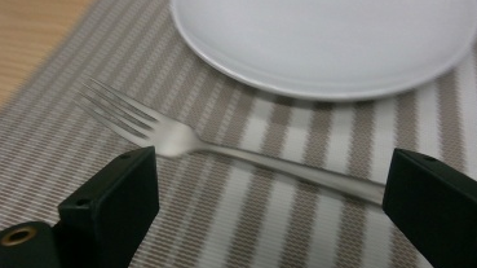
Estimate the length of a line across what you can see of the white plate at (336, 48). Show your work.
Physical size ≈ 15.7 cm
Edges: (190, 47), (471, 47)
Size in pixels = 471 − 190 = 281 px
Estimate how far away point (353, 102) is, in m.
0.162
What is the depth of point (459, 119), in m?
0.153
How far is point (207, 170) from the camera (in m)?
0.145
